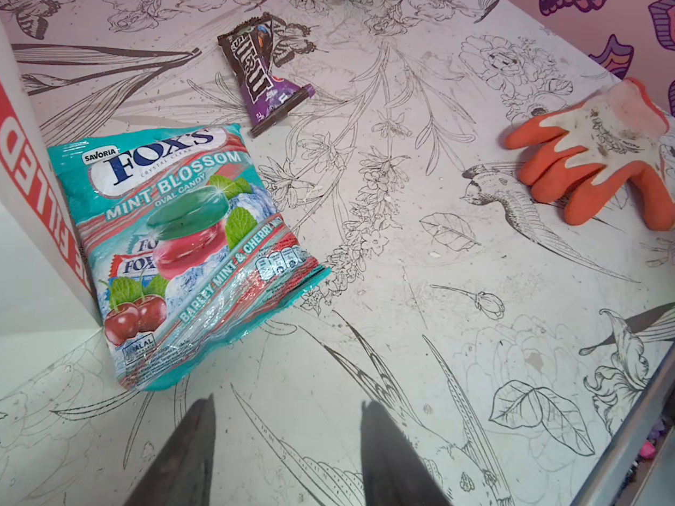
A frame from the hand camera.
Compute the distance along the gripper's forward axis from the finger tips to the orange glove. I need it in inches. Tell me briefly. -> About 11.2 in.
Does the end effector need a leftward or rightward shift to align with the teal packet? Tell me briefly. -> Left!
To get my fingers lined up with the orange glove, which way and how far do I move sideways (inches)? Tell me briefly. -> Roughly 12.1 in to the right for the orange glove.
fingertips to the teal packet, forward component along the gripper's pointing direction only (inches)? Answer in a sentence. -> It's 4.4 in.
